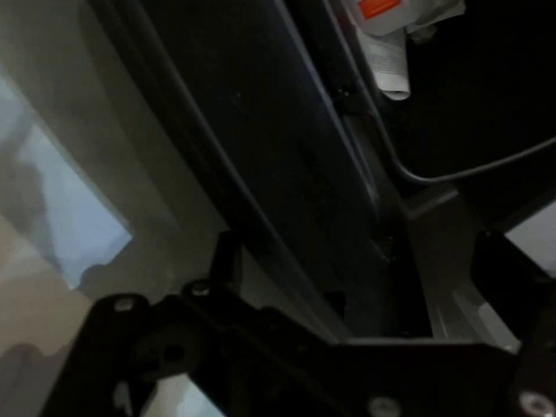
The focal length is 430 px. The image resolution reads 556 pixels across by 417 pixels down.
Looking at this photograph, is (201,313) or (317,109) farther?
(317,109)

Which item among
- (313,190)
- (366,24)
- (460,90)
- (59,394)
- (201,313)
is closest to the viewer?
(59,394)

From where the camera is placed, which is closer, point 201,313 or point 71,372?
point 71,372

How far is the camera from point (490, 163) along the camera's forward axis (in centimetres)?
44.0

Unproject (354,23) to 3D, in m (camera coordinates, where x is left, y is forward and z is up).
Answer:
(-0.122, 0.685, 0.295)

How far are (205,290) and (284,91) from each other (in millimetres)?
274

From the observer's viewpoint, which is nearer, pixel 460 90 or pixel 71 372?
pixel 71 372

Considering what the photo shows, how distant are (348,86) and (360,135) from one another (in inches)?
2.36

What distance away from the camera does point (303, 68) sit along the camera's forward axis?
396 mm

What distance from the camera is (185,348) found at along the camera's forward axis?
0.114 m

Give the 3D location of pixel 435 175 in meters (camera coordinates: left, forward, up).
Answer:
(-0.167, 0.456, 0.035)

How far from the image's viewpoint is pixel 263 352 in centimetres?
8.6

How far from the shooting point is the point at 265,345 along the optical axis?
0.284ft

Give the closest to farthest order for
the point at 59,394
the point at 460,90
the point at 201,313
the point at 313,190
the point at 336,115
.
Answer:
the point at 59,394 < the point at 201,313 < the point at 313,190 < the point at 336,115 < the point at 460,90

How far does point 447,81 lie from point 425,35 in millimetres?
217

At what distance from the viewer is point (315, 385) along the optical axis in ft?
0.247

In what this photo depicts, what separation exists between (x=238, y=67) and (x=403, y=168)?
0.776ft

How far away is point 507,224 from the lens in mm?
429

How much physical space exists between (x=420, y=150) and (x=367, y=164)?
3.41 inches

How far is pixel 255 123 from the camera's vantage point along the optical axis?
0.311m

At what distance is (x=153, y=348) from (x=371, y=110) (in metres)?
0.358

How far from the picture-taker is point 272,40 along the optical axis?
1.172 ft

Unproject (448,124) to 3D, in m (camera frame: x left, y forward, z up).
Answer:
(-0.216, 0.542, 0.106)
